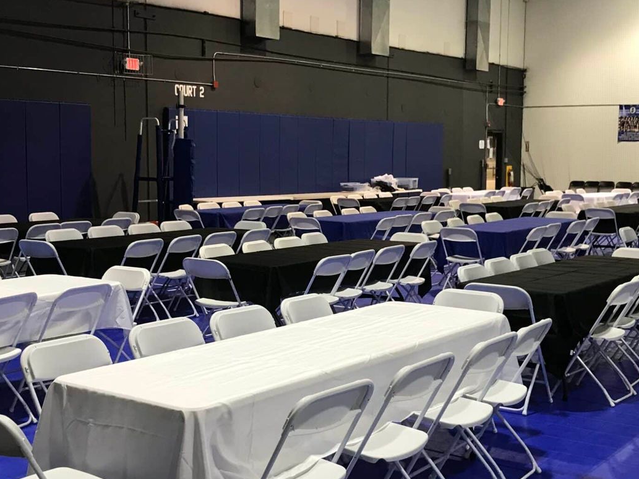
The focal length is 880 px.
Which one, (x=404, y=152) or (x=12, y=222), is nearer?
(x=12, y=222)

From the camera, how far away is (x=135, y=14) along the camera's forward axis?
14093 millimetres

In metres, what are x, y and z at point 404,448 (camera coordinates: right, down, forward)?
(0.35, 0.86, 3.60)

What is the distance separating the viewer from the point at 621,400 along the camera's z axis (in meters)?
6.03

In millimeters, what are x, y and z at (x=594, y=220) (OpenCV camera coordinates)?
(3737, -260, 11911)

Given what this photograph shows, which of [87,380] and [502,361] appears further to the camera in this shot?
[502,361]

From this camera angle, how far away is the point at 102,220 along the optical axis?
13952mm

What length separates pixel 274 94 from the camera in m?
16.9

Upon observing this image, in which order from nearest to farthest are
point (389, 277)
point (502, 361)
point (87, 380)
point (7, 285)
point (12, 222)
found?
1. point (87, 380)
2. point (502, 361)
3. point (7, 285)
4. point (389, 277)
5. point (12, 222)

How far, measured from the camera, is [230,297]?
7346 millimetres

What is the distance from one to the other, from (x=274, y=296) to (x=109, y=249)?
6.61 feet

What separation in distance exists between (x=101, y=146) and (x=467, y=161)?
1181 cm

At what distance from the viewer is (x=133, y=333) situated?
4.19 meters

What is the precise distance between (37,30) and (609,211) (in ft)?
28.5

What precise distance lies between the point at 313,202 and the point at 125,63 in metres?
3.79

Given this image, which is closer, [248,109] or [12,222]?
[12,222]

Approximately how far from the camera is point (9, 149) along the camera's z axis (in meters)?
12.5

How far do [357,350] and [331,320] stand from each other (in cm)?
74

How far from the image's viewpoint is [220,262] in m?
7.15

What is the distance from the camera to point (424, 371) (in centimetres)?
355

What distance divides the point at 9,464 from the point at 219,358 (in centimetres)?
167

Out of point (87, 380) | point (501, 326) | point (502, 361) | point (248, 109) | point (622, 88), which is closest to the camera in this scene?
point (87, 380)

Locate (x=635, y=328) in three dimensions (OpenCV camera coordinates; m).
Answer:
(2.51, 0.71, 6.94)
